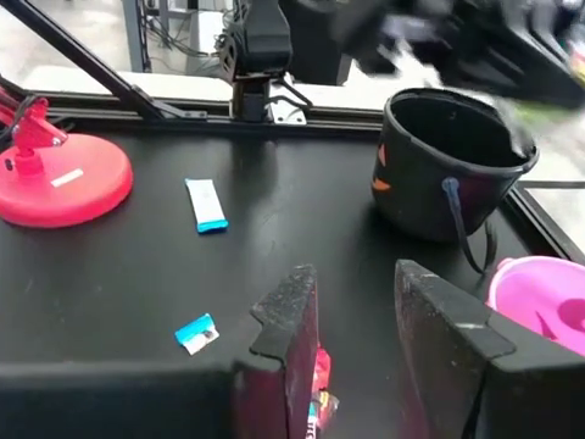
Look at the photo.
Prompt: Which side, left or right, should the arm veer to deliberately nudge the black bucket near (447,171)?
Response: Right

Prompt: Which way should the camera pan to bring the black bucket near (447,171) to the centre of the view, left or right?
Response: Right

